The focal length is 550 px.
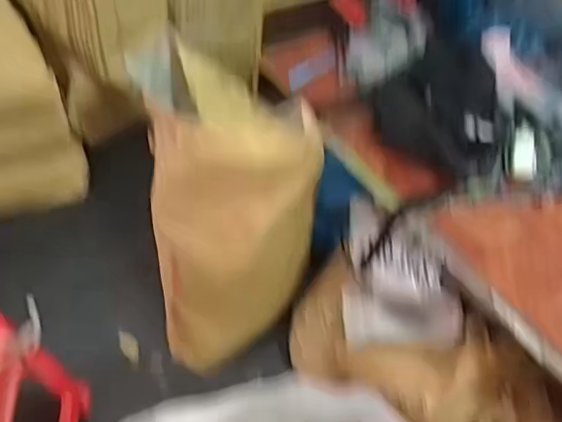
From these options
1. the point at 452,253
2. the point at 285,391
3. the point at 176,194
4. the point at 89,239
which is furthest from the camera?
the point at 89,239

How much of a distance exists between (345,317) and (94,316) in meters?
1.03

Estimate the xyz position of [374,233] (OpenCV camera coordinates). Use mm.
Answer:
(178, 43, 1038)

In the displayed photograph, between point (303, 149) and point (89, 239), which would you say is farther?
point (89, 239)

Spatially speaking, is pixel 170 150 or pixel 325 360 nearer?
pixel 170 150

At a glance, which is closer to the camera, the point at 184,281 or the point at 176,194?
the point at 176,194

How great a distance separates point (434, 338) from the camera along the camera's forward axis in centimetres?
101.3

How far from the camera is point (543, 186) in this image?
3.030 feet

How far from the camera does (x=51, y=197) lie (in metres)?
1.79

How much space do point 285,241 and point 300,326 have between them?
0.943 feet

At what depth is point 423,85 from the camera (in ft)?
3.14

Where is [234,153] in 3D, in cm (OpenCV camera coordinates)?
(-8.6, -10.6, 100.2)

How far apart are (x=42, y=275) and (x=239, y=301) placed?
871 millimetres

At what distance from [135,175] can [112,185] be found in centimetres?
8.2

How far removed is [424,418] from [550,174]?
49.6 cm

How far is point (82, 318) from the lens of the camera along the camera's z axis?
1870mm

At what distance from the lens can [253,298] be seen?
51.23 inches

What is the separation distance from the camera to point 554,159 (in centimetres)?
94.5

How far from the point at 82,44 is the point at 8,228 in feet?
2.08

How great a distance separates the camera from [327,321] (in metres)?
1.26

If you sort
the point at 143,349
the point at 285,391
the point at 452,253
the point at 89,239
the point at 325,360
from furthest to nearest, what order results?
the point at 89,239 → the point at 143,349 → the point at 325,360 → the point at 452,253 → the point at 285,391

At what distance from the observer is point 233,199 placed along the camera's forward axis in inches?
42.90

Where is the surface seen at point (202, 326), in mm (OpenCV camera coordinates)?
(-196, 287, 1355)
